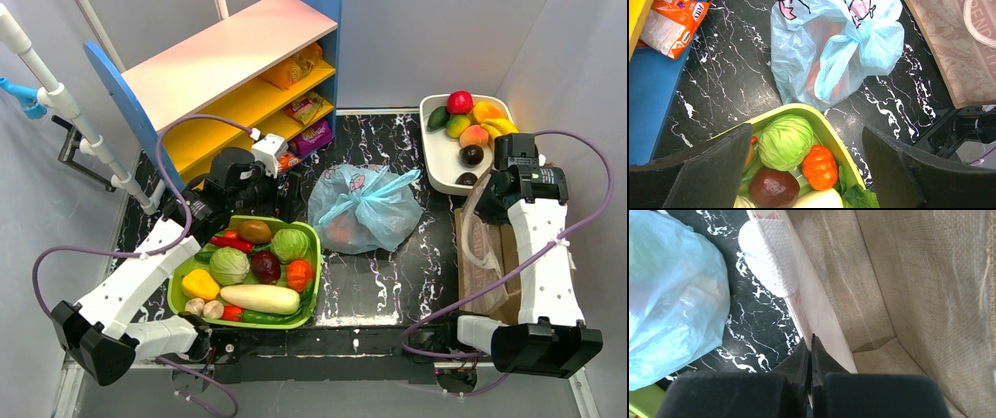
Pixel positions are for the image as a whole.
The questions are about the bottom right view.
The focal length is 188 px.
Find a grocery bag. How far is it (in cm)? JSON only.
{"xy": [668, 296], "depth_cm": 23.2}
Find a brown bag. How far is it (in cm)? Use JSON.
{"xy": [871, 275], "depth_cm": 33.6}
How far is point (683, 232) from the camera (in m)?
0.267
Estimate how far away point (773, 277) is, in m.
0.088
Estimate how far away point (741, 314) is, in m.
0.358
